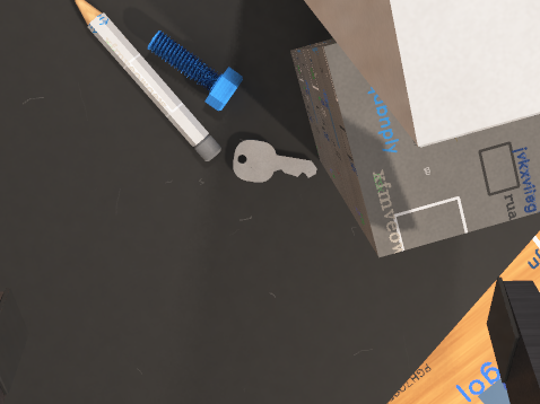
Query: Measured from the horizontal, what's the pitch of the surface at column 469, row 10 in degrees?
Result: 13°.
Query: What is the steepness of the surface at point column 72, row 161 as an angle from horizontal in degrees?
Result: 0°.
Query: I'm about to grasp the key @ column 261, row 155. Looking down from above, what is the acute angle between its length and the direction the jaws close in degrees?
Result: 11°.
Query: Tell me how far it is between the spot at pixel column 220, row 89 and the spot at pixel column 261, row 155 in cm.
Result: 3.6 centimetres.
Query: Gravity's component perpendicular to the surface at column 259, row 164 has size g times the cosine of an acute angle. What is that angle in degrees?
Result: 0°.
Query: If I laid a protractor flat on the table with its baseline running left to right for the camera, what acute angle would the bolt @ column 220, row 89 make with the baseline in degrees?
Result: 35°.
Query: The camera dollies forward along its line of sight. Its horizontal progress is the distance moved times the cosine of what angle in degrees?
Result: 78°.
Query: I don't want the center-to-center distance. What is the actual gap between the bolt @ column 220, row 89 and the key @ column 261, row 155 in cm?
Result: 1.7 centimetres.
